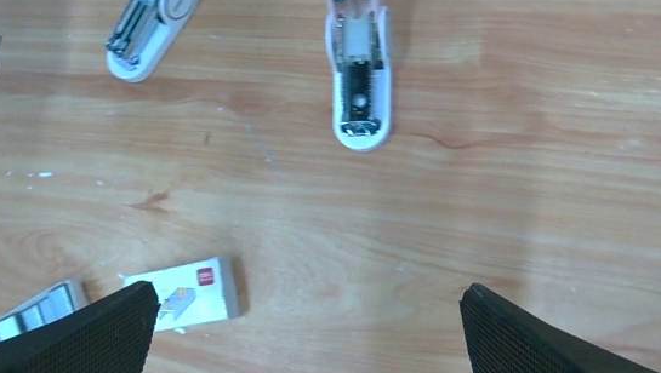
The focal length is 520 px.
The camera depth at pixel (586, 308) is 22.6cm.
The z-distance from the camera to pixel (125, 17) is 28.2cm.
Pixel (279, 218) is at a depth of 26.6cm.
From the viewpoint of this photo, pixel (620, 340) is 22.1cm away.
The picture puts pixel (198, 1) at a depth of 29.4cm.
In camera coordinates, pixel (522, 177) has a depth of 24.1cm.
